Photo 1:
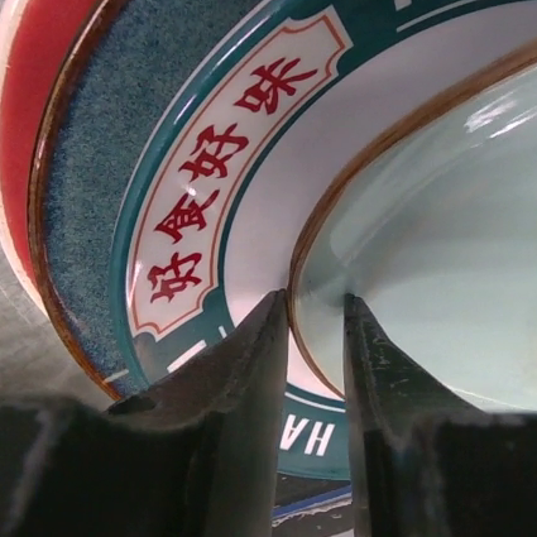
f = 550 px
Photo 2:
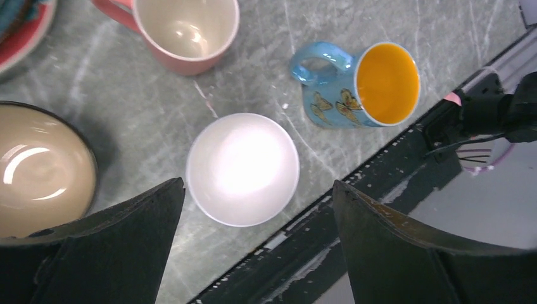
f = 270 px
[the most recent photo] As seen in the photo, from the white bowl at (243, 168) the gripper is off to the right.
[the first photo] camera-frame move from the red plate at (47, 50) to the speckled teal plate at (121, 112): 1.0 cm to the right, 0.9 cm down and 0.8 cm forward
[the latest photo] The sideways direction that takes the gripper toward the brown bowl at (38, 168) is left.
